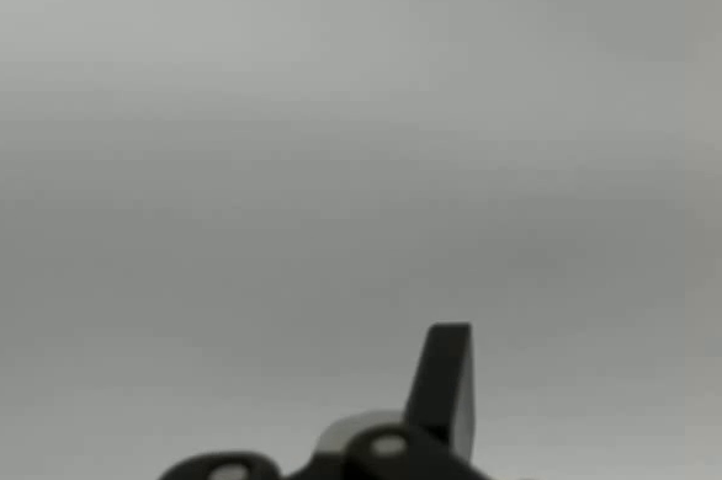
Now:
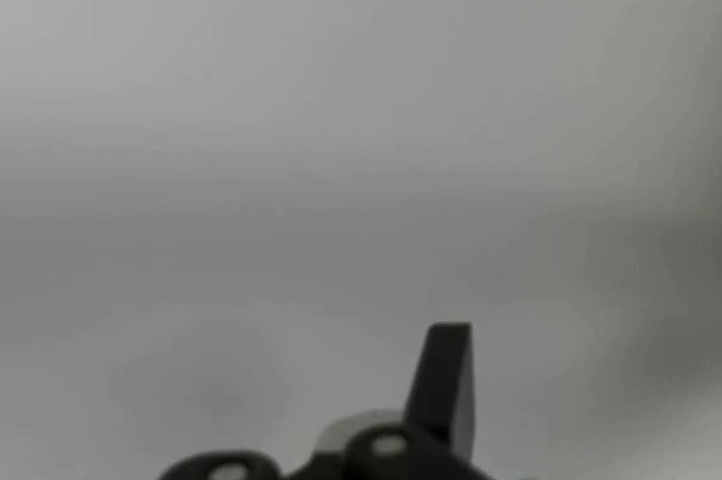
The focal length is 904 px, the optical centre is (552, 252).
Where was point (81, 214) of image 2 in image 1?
[469, 312]
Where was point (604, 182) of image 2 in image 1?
out of view
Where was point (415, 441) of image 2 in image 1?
on the gripper
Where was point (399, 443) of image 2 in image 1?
on the gripper
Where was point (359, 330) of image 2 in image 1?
[634, 378]
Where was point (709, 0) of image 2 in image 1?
out of view
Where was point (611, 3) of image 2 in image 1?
out of view
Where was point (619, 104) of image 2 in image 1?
out of view
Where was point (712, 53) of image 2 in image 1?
out of view
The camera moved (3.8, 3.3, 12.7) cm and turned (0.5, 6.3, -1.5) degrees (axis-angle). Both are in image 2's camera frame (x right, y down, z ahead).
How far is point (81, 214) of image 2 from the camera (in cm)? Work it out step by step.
Same point in image 1: (469, 312)
Lens distortion: small
Corrected for the turn = (469, 312) rotated by (-0.5, -6.3, 1.5) degrees = (366, 317)
Parallax in x = 366 - 81 = 285 px
Pixels from centre = 366 - 552 = -186 px
Depth = (focal length * move right - pixels from centre * move ahead) / parallax = (904 * 3.8 - (-186) * 12.7) / 285 = (3435.2 - (-2362.2)) / 285 = 5797.4 / 285 = 20.3 cm
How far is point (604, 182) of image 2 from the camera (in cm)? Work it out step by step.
Same point in image 1: out of view, so can't triangulate
Depth by eye ≈ 19.7 cm
